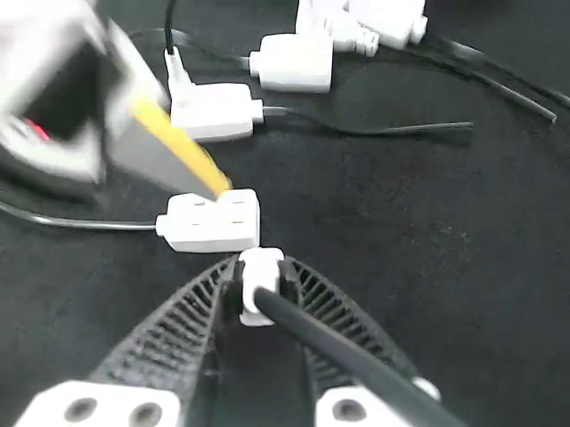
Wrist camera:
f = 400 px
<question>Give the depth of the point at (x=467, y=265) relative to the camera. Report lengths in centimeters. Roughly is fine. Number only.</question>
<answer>21</answer>
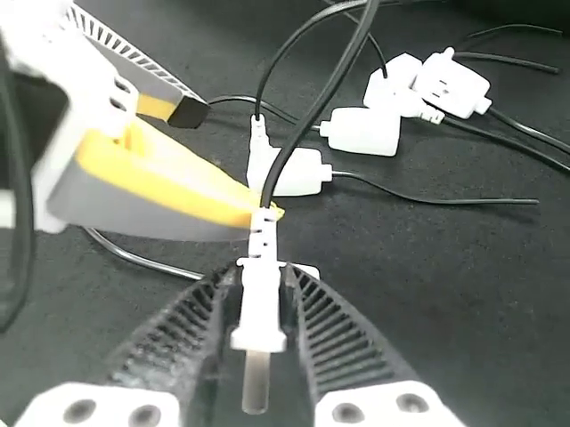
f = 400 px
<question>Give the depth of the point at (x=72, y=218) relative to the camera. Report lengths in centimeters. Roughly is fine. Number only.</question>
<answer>10</answer>
